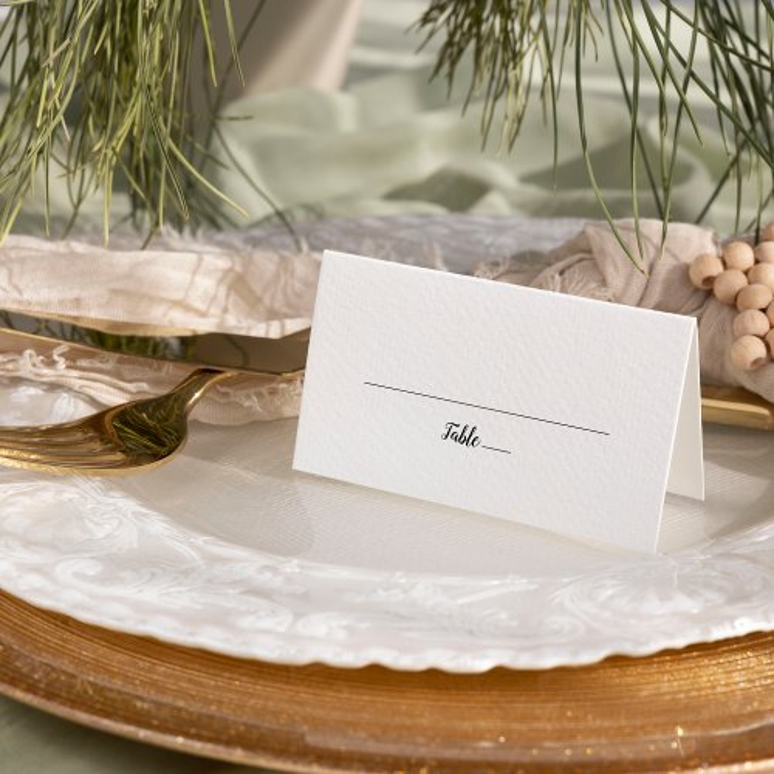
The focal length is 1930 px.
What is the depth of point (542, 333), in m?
0.43
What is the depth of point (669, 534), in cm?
44.0
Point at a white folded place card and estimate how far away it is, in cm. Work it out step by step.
Position in the image: (500, 400)
Opposite edges: (308, 356), (698, 446)
Apparent size = sqrt((698 - 308)**2 + (446 - 356)**2) = 400 px
Real size ~ 9.0 cm
Depth = focal length * real size / apparent size = 1930 * 9.0 / 400 = 43.4 cm
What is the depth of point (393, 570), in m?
0.41
